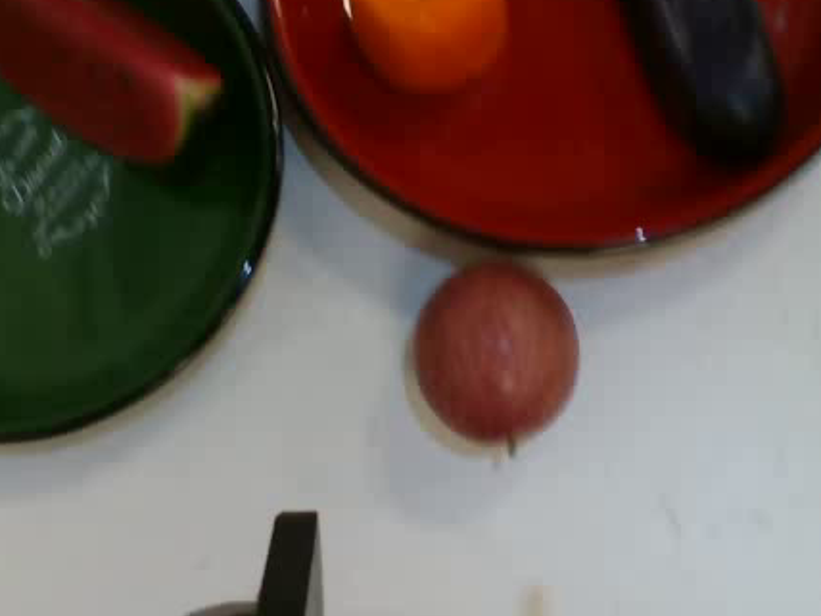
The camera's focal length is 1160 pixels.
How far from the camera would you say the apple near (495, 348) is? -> approximately 407 millimeters
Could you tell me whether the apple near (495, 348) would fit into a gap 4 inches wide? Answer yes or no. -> yes
